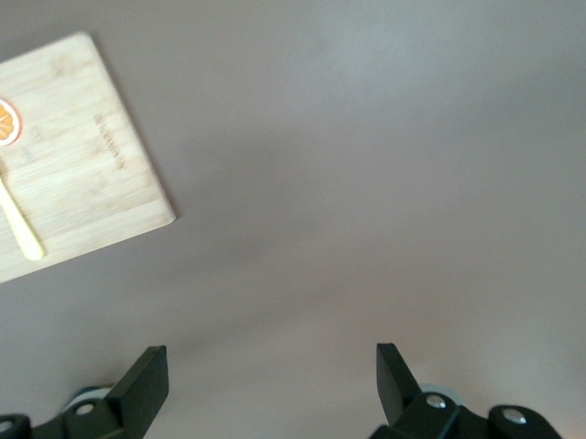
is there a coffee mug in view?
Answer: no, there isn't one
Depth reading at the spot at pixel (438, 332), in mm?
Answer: 536
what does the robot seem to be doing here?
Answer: it seems to be getting ready to handle something in a kitchen-style setup, though nothing is in its grip yet.
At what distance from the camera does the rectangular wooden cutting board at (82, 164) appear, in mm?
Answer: 443
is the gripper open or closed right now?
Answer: it's open
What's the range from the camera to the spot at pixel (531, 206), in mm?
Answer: 478
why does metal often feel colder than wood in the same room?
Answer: metal conducts heat away from your skin faster than wood does.
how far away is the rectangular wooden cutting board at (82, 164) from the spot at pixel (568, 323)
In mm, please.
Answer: 726
